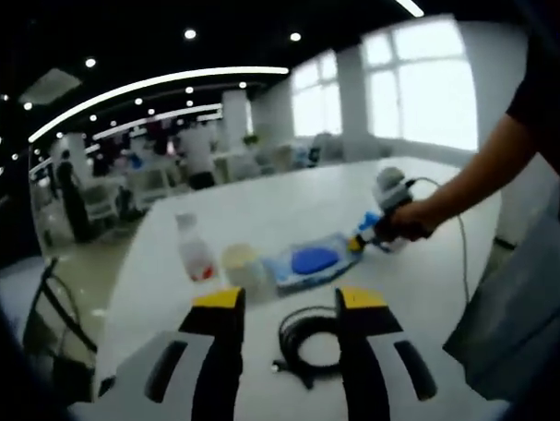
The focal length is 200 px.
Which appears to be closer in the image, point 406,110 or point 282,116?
point 406,110

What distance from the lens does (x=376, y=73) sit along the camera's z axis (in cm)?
217.4

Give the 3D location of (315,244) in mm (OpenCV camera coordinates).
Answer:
(82, 79, 453)

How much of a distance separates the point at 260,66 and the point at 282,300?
4.757 m

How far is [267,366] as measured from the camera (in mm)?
198

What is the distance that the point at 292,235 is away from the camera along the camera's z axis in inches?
20.60

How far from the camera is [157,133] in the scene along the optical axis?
2533 millimetres

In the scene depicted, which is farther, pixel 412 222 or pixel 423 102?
pixel 423 102

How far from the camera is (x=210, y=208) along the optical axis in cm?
79.5

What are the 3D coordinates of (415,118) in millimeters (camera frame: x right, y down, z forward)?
(1782, -1214, 1926)

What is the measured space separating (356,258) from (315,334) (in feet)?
0.664

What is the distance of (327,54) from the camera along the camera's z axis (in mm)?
2895

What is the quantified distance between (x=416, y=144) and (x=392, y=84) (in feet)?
3.114

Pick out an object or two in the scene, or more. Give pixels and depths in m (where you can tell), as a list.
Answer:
- coiled black cable (307, 346)
- small bottle (195, 259): 0.269 m
- wipes pack (313, 262): 0.386 m
- paper cup (243, 265): 0.298 m

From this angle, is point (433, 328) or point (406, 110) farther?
point (406, 110)

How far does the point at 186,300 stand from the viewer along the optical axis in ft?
1.042

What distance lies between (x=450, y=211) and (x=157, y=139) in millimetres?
3440

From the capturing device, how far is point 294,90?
4133 millimetres
